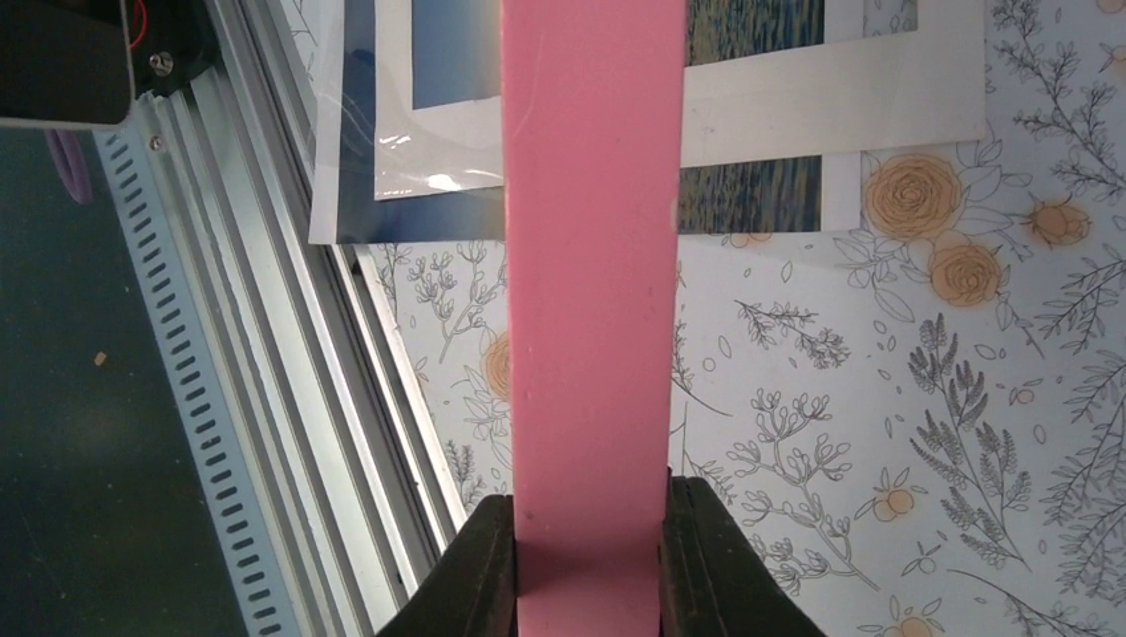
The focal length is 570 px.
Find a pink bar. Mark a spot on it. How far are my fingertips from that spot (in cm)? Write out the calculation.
Where the fingertips would meet: at (576, 526), depth ≈ 9.5 cm
Pink bar: at (592, 52), depth ≈ 6.8 cm
Ahead = object depth − fingertip depth = 6.8 − 9.5 = -2.7 cm
Right of the fingertips ≈ 0.1 cm
Down from the fingertips ≈ -6.6 cm
Total distance = √(ahead² + right² + down²) = √((-2.7)² + 0.1² + (-6.6)²) = 7.1 cm
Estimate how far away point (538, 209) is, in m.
0.073
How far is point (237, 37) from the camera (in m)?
0.360
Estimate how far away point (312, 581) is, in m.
0.339
